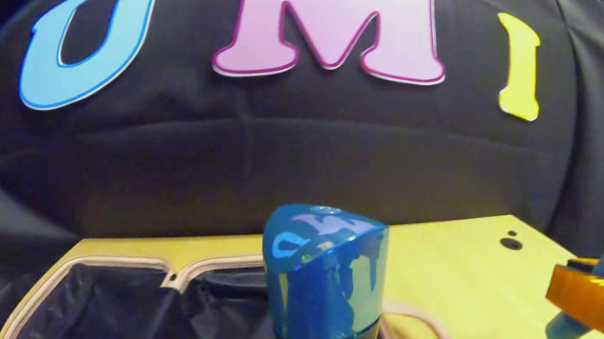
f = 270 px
Operator: Are the camera and the spot at (236, 110) separated by more than 11 inches?
Options: No | Yes
Robot: Yes
Operator: Checking: how far is the spot at (400, 222) from my camera right now?
Options: 99.0 inches | 45.2 inches | 20.6 inches | 9.4 inches
Robot: 20.6 inches
Operator: Looking at this photo, would you say the spot at (473, 316) is nearer to the camera than the spot at (266, 106)?
Options: No | Yes
Robot: Yes
Operator: The spot at (453, 210): how much farther than the spot at (366, 268)?
Options: 48.1 inches | 79.2 inches | 29.3 inches | 17.8 inches
Robot: 17.8 inches
Operator: How far apart are the spot at (236, 110) and the spot at (366, 268) in real space, point to point?
Options: 7.1 inches | 14.1 inches | 1.8 inches | 3.5 inches
Robot: 14.1 inches
Operator: How far from the camera would you say the spot at (196, 82) is?
Options: 9.2 inches | 14.1 inches
Robot: 14.1 inches
